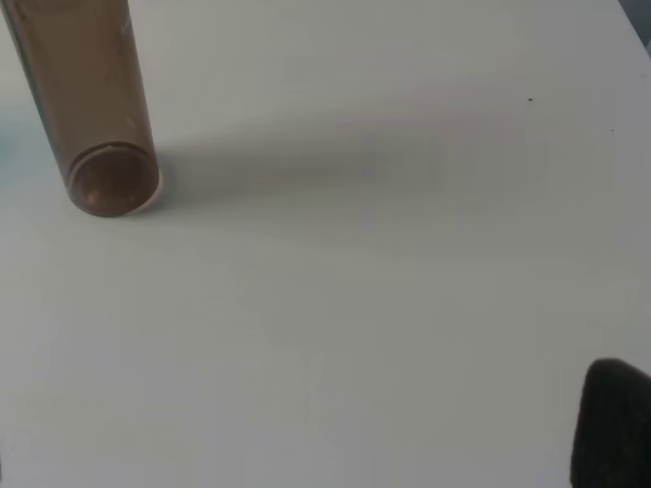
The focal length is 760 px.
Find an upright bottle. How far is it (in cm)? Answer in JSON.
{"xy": [82, 65], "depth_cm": 38.6}
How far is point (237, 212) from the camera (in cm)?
48.5
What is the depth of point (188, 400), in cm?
40.0
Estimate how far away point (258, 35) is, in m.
0.609
